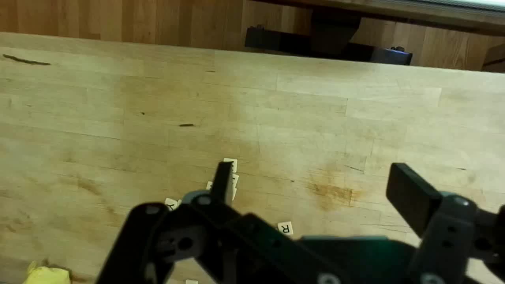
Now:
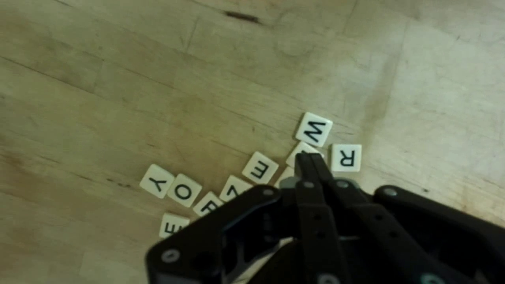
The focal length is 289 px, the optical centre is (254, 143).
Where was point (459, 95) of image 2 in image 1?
[289, 133]
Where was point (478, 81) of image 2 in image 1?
[295, 125]
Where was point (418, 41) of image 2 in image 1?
[261, 115]
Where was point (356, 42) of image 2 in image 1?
[235, 123]
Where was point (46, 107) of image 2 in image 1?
[120, 183]
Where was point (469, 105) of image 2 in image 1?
[295, 136]
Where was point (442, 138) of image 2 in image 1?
[290, 154]
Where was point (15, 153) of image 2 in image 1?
[112, 206]
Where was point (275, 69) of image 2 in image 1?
[206, 143]
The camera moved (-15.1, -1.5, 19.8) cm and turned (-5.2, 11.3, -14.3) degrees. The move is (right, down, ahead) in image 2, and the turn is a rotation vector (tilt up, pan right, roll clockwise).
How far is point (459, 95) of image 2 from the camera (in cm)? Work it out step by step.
Same point in image 1: (289, 133)
Lens distortion: small
With the camera's turn undone = (289, 133) rotated by (5.2, -11.3, 14.3) degrees = (237, 109)
Disparity in x = 237 - 459 = -222 px
Pixels from centre = 237 - 254 = -17 px
Depth = (focal length · move right - pixels from centre · move ahead) / disparity = (289 · (-15.1) - (-17) · 19.8) / (-222) = (-4363.9 - (-336.6)) / (-222) = -4027.3 / (-222) = 18.1 cm
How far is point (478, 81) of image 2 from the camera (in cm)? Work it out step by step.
Same point in image 1: (295, 125)
Lens distortion: small
With the camera's turn undone = (295, 125) rotated by (5.2, -11.3, 14.3) degrees = (245, 103)
Disparity in x = 245 - 478 = -233 px
Pixels from centre = 245 - 254 = -9 px
Depth = (focal length · move right - pixels from centre · move ahead) / disparity = (289 · (-15.1) - (-9) · 19.8) / (-233) = (-4363.9 - (-178.2)) / (-233) = -4185.7 / (-233) = 18.0 cm
